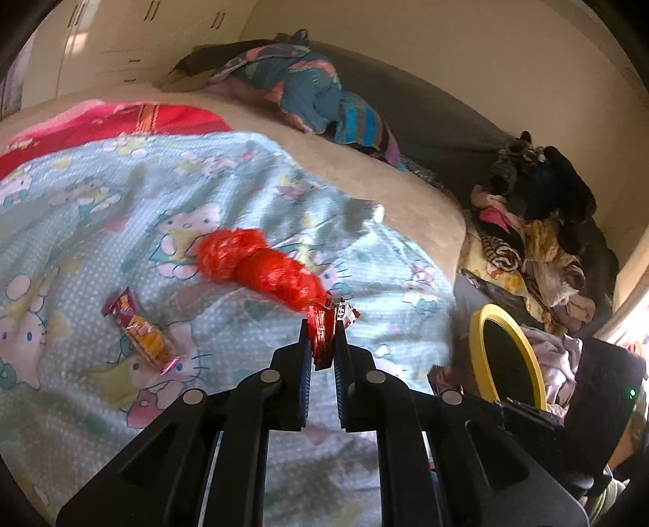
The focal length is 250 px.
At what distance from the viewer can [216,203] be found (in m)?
0.306

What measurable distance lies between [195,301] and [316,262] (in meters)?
0.158

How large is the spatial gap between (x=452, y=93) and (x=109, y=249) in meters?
1.974

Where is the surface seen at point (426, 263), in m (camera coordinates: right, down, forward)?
(0.183, -0.005, 0.414)

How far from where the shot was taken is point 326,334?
10.9 cm

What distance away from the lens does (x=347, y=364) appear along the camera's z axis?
8.8 cm

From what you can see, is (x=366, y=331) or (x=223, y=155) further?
(x=223, y=155)

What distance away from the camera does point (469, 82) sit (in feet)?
3.795

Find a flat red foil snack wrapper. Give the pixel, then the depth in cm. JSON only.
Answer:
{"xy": [321, 339], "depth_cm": 10.8}

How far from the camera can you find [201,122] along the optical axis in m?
0.474

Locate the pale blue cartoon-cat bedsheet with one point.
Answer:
(102,211)

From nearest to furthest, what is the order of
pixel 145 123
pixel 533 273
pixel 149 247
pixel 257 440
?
1. pixel 257 440
2. pixel 149 247
3. pixel 145 123
4. pixel 533 273

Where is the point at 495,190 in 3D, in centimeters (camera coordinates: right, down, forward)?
(75.8, -33.5, 86.6)

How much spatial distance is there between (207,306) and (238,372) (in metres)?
0.065

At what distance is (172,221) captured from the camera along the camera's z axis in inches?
9.65

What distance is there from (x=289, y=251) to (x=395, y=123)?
151.1cm

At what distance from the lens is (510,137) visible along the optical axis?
115.4 cm

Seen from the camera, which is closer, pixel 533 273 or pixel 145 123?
pixel 145 123

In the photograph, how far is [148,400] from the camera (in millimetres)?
115

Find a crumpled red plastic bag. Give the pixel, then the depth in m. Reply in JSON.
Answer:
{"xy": [260, 272], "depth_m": 0.225}
